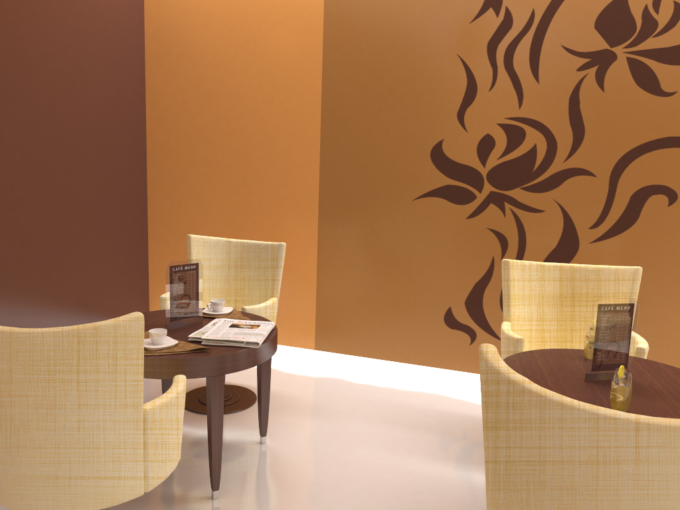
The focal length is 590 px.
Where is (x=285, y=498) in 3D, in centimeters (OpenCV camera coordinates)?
(-25, 110, 267)

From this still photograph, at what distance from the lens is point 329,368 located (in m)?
4.38

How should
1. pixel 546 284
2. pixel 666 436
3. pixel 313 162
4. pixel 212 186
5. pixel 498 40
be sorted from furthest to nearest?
pixel 212 186
pixel 313 162
pixel 498 40
pixel 546 284
pixel 666 436

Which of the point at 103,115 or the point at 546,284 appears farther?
the point at 103,115

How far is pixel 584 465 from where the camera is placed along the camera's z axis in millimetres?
1335

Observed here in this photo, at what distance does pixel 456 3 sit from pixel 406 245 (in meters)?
1.62

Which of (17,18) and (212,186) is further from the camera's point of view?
(212,186)

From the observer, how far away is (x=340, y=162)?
13.9ft

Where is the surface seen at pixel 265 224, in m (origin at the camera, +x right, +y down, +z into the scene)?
(-0.57, -0.23, 4.50)

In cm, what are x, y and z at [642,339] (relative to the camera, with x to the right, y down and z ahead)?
(155, 43, 301)

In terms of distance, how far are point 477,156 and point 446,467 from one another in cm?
199

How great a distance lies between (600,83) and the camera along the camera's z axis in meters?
3.59

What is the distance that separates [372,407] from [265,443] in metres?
0.81

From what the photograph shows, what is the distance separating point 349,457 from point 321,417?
51 cm

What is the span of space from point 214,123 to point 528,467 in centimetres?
373

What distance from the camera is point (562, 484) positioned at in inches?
54.4

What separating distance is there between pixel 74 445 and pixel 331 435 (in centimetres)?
171

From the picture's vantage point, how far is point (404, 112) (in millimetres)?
4021

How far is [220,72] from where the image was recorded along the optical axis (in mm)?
4459

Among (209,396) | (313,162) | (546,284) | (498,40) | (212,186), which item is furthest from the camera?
(212,186)

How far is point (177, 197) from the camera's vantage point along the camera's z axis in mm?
4739

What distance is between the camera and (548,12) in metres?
3.64

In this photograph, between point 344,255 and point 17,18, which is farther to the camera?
point 344,255
